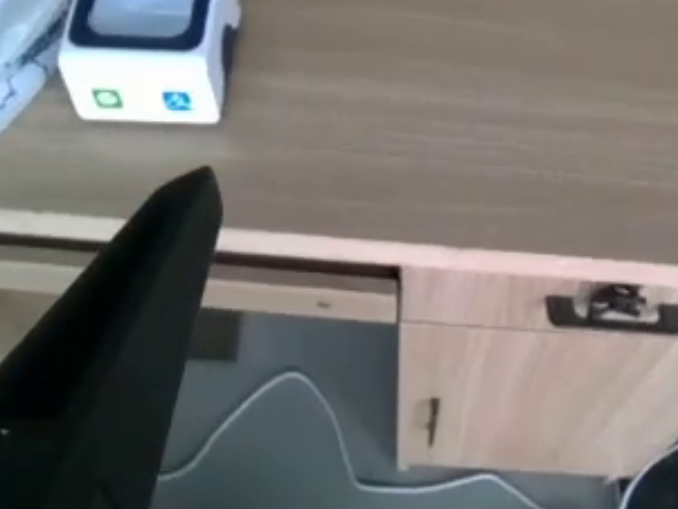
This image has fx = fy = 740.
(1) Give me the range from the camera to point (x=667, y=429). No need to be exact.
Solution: approximately 76 centimetres
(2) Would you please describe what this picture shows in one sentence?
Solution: A black gripper finger reaches in over a wood-grain desk with a white device on top, with light wooden cabinetry and a grey floor below.
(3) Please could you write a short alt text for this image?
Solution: A robot's view of a wooden desk with a white boxy device on it and a cabinet underneath.
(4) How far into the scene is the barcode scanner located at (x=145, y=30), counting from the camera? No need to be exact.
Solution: approximately 49 centimetres
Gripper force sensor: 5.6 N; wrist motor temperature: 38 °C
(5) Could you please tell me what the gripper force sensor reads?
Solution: 5.6 N
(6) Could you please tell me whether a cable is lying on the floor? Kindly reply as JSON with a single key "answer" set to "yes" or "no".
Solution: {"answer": "yes"}
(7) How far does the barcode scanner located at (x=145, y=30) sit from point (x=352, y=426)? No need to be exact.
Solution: approximately 75 centimetres
